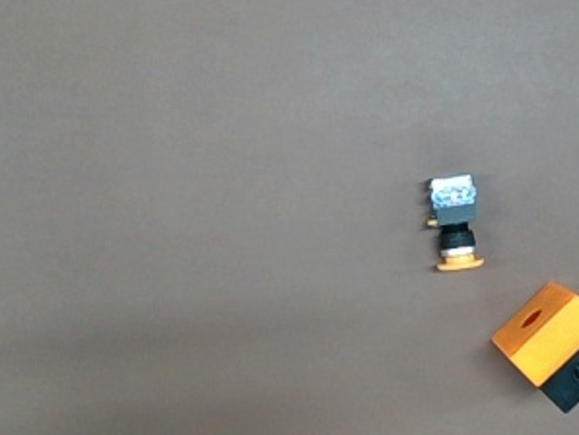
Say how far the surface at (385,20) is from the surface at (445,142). 11.1 cm
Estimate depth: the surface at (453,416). 64.2 cm
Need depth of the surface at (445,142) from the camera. 62.7 cm
